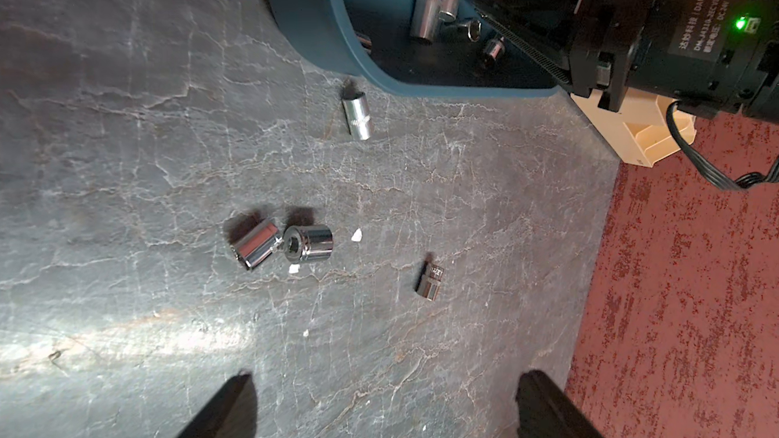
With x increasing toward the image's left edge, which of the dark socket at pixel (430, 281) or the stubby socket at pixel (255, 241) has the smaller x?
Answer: The dark socket
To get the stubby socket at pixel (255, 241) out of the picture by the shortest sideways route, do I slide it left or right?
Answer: Left
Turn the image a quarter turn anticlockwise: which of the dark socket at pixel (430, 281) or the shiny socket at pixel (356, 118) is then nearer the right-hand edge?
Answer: The dark socket
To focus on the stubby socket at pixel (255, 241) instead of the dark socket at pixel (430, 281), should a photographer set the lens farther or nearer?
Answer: Nearer
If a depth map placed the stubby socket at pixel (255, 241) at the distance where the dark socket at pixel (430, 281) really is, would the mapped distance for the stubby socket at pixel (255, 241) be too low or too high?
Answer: Too high
